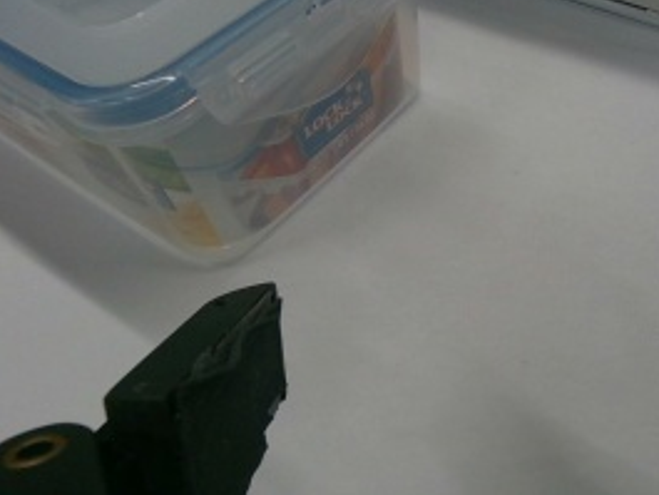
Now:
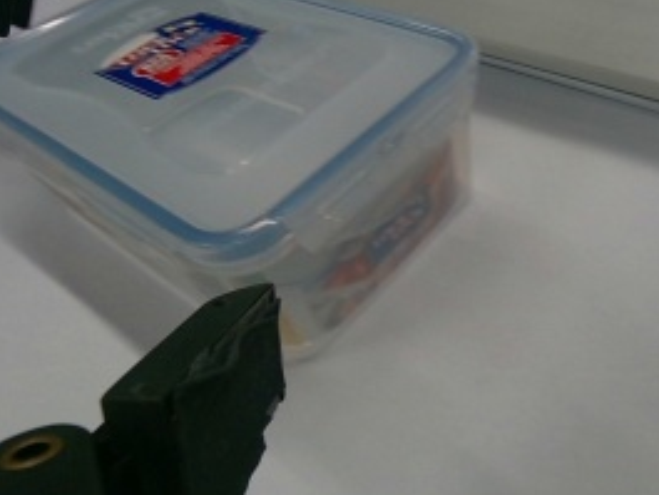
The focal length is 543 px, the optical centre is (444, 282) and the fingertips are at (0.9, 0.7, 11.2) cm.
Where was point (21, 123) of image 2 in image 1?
out of view
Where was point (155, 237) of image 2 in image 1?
[25, 95]
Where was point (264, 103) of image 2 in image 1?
out of view
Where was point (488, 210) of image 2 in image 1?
[437, 112]
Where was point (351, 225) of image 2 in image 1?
[274, 98]
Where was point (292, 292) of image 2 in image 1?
[206, 178]
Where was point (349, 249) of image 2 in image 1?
[274, 134]
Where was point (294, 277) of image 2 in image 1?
[207, 159]
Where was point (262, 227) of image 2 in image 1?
[159, 83]
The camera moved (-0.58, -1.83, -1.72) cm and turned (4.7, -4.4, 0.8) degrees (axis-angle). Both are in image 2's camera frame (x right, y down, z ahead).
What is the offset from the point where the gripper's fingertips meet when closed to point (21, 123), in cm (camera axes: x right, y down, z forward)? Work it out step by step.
Same point in image 1: out of view, so can't triangulate
Estimated depth ~ 18.6 cm
Right of the camera ~ -14.7 cm
Down from the camera ~ -5.5 cm
From the fingertips = (right, down, depth) - fingertips = (-14.7, -5.5, 18.6) - (0.9, 0.7, 11.2) = (-15.6, -6.2, 7.4) cm
If I closed now, would that point be between the fingertips? no
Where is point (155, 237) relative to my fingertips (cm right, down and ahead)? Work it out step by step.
Same point in image 1: (25, 95)
Lens distortion: small
Without the rotation = (25, 95) rotated by (-4.7, 4.4, -0.8) degrees = (94, 157)
Shift in y = 157 - 237 = -80 px
Pixels from centre = 157 - 282 = -125 px
Depth = (focal length * move down - pixels from centre * move ahead) / shift = (543 * (-1.83) - (-125) * (-1.72)) / (-80) = (-993.69 - 215) / (-80) = -1208.69 / (-80) = 15.1 cm
Right of the camera = (x - centre x) * depth / focal length = (155 - 444) * 15.1 / 543 = -8.0 cm
Down from the camera = (y - centre y) * depth / focal length = (237 - 282) * 15.1 / 543 = -1.3 cm
From the fingertips = (right, down, depth) - fingertips = (-8.0, -1.3, 15.1) - (0.9, 0.7, 11.2) = (-8.9, -2.0, 3.9) cm
If I closed now, would that point be between the fingertips? no
